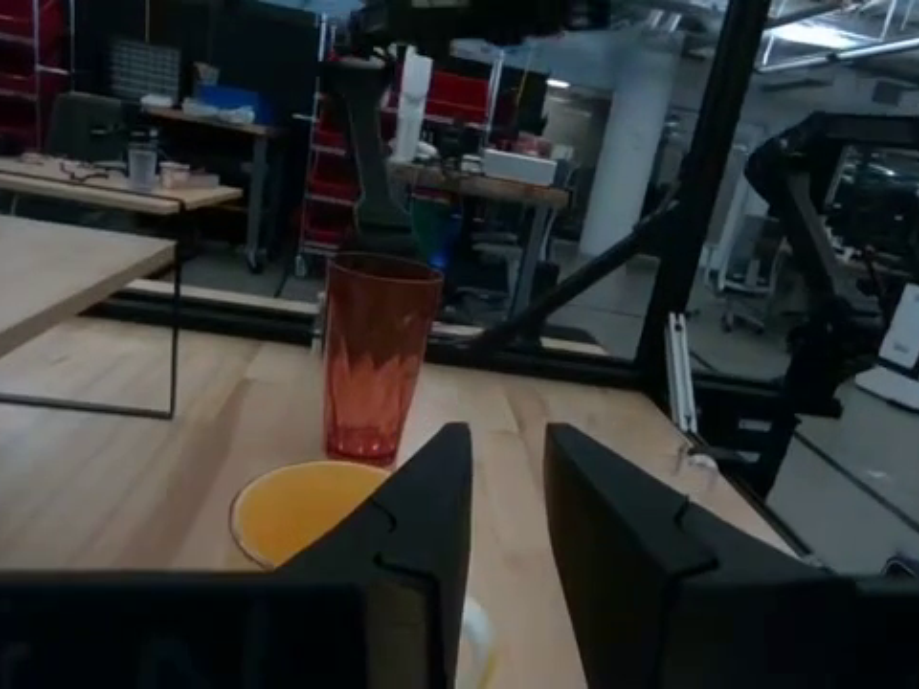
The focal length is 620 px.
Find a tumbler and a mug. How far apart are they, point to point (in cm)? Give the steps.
Tumbler: at (378, 364), depth: about 47.9 cm
Mug: at (316, 515), depth: about 28.8 cm
Offset across the image: about 6.6 cm
Depth offset = 47.9 - 28.8 = 19.1 cm
Total distance = sqrt(offset across the image^2 + depth offset^2) = sqrt(6.6^2 + 19.1^2) = 20.2 cm
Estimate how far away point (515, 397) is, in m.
0.717
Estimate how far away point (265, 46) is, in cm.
389.3
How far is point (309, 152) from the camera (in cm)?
412.9
